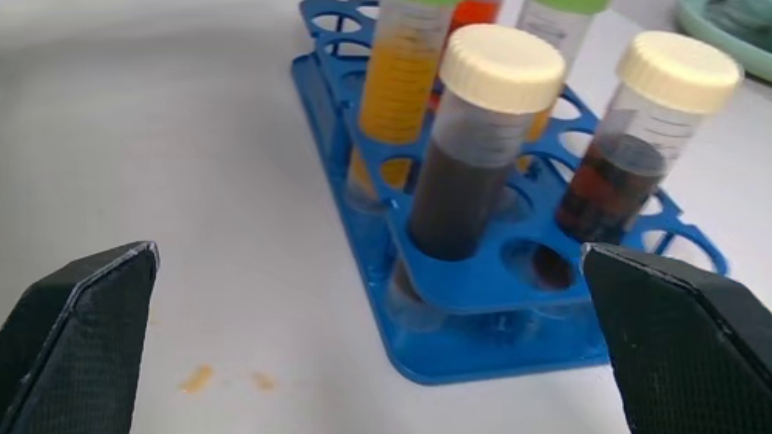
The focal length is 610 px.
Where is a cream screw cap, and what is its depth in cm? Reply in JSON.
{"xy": [502, 70], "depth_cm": 17.0}
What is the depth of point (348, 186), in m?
0.288
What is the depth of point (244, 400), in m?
0.212
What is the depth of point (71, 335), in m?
0.067
